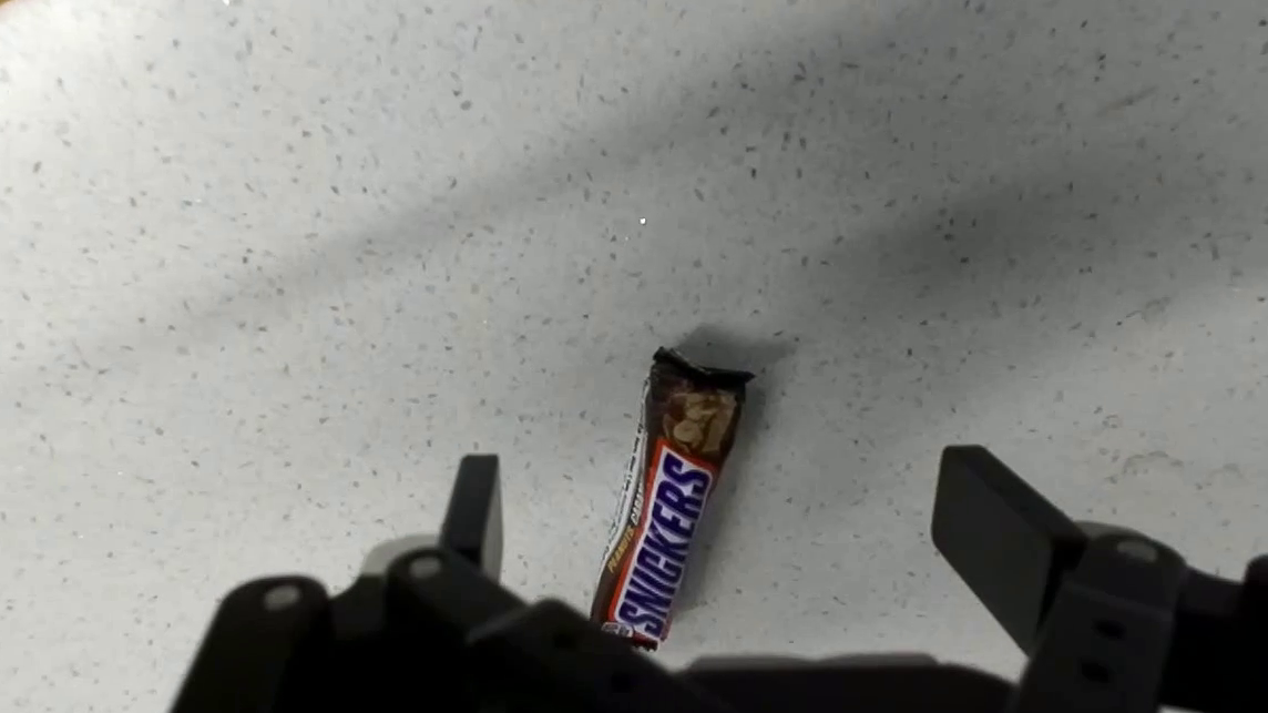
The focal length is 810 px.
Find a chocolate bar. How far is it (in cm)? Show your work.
Location: (694, 395)
Endpoints: (623, 487), (702, 512)
Span in the image = √((702 - 623)² + (512 - 487)²) = 83 px
Actual span ≈ 2.9 cm
Depth = focal length × actual span / span in the image = 810 × 2.9 / 83 = 28.3 cm
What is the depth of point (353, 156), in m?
0.248
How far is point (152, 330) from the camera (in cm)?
27.0
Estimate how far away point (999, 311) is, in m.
0.275
